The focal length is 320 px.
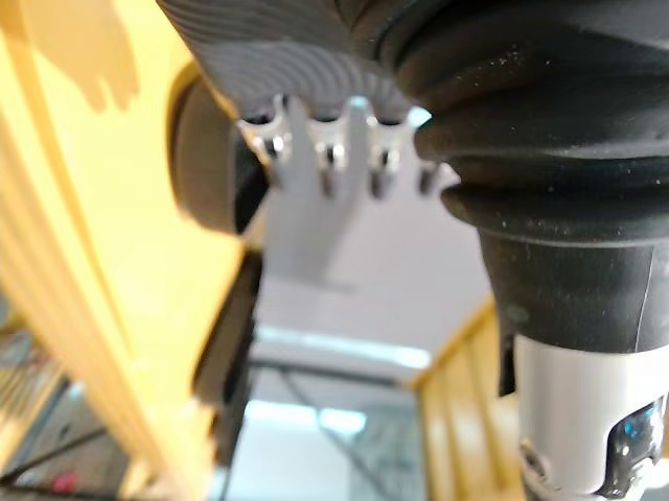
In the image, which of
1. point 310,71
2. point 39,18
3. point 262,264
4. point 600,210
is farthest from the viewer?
point 262,264

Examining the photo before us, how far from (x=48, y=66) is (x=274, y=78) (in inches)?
4.67

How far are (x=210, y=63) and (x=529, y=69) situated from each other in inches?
2.97

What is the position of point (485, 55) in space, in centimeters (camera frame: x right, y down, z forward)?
(2.1, -3.2, 4.9)

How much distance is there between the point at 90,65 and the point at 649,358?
23.1cm

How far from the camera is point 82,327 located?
226 mm

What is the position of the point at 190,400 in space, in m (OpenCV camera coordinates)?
(-0.243, 0.215, 0.487)

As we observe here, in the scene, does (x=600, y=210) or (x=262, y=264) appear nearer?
(x=600, y=210)

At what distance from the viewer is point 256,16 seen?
67mm

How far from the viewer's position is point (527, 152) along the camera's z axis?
0.050 meters

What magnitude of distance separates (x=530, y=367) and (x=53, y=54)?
208 millimetres

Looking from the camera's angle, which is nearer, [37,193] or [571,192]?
[571,192]

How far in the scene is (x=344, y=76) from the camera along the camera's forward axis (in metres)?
0.084

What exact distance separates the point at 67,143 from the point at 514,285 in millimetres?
198

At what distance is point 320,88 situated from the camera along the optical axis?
0.088 m

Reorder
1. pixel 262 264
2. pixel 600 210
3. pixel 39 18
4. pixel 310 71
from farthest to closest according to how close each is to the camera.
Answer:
pixel 262 264, pixel 39 18, pixel 310 71, pixel 600 210

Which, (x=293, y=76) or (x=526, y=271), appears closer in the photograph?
(x=526, y=271)

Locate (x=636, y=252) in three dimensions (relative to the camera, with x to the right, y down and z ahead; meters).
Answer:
(0.047, -0.002, 0.052)

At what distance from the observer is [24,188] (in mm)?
139

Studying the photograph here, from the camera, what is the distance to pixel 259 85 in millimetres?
89

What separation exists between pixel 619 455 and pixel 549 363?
0.89 inches

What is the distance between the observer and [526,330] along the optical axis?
67mm

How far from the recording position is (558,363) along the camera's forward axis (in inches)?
2.54
